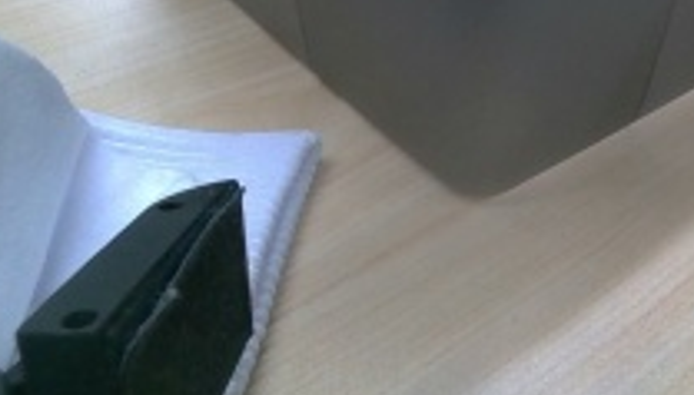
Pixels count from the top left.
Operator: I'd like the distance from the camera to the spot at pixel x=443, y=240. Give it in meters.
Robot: around 0.164 meters
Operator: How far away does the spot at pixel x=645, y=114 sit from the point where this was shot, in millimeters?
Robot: around 187 millimeters
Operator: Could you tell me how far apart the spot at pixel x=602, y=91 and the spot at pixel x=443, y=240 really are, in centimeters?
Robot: around 5.2 centimeters
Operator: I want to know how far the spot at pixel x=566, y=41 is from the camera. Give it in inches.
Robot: around 5.6 inches
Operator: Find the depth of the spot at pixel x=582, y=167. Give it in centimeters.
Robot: around 17.7 centimeters
